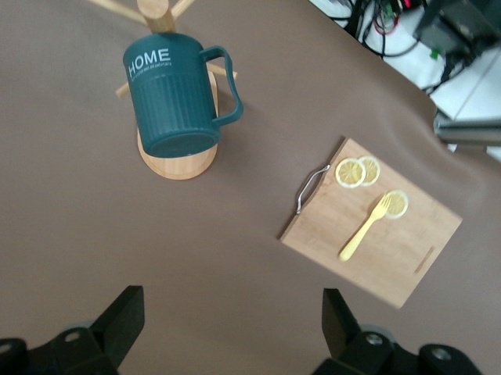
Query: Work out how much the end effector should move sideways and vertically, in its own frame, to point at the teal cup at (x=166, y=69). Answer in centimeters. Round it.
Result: 7 centimeters to the left, 16 centimeters up
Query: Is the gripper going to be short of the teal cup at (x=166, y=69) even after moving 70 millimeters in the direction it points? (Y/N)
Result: Y
